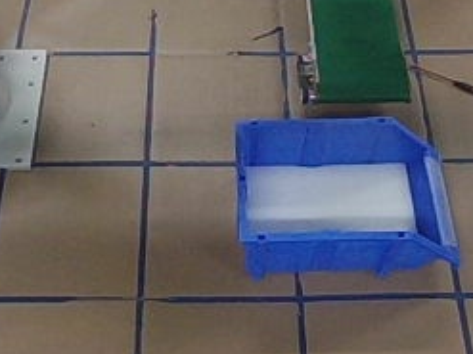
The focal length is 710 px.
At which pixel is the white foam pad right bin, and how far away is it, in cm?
(282, 198), 111.4 cm
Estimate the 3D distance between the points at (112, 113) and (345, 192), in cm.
42.6
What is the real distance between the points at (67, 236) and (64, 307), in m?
0.119
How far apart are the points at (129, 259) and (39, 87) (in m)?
0.377
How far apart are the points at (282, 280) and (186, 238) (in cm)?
16.4
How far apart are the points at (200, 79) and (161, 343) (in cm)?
48.9
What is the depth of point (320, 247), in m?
1.014
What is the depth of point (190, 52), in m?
1.303
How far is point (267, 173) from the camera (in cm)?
113.2
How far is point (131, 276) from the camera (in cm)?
108.1
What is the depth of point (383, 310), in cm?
105.1
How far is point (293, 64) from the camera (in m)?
1.256
